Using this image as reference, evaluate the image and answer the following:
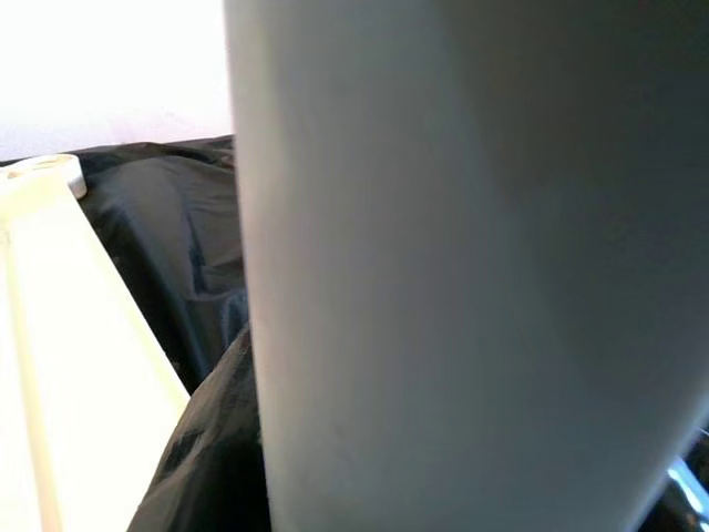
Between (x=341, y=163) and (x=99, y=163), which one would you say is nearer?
(x=341, y=163)

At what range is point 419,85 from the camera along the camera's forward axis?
4.3cm

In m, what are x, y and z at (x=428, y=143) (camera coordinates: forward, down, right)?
(0.043, -0.011, 0.007)

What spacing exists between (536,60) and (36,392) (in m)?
0.197

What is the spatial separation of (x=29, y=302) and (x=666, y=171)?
0.869ft

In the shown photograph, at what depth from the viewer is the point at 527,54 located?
39 millimetres

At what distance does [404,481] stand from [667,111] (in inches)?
2.06

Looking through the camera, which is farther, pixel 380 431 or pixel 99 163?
pixel 99 163

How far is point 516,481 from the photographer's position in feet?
0.185

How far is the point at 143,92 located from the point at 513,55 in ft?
2.175

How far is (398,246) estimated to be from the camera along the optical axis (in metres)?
0.047

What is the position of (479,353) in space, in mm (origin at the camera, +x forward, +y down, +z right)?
(50, 10, 14)

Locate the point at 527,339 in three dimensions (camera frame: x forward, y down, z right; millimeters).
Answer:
(47, 8, 18)

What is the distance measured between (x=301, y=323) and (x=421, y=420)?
0.062ft

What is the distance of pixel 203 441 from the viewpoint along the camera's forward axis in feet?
0.202

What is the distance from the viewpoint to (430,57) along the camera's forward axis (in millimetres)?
42

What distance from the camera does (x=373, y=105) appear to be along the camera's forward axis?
4.6cm

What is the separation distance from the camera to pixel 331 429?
0.195 feet

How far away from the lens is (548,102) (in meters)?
0.039

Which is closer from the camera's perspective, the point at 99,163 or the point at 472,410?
the point at 472,410

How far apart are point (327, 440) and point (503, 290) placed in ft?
0.106
